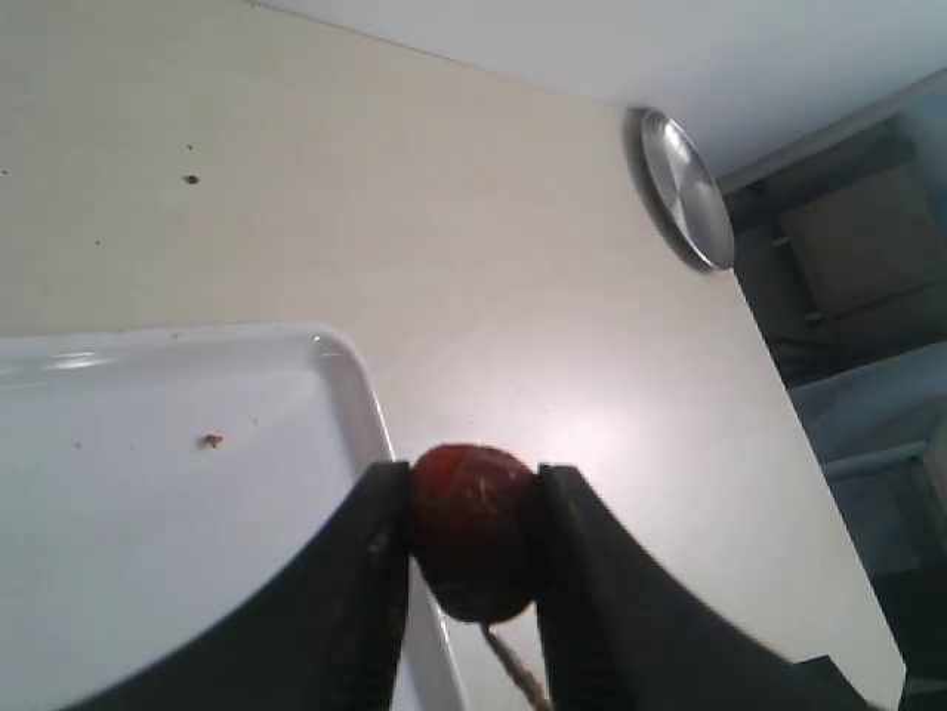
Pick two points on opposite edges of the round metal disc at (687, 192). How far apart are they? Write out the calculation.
Physical size ~ 19.9 cm
Endpoints: (646, 115), (728, 268)
Size in pixels = sqrt((728 - 646)**2 + (268 - 115)**2) = 174 px
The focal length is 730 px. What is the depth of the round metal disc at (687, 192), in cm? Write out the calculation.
Distance = focal length * physical size / size in pixels = 730 * 19.9 / 174 = 83.5 cm
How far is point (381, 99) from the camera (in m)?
0.453
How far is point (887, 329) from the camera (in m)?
3.398
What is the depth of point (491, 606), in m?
0.108
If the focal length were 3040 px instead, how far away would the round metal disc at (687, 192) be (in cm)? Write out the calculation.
Distance = focal length * physical size / size in pixels = 3040 * 19.9 / 174 = 347.7 cm
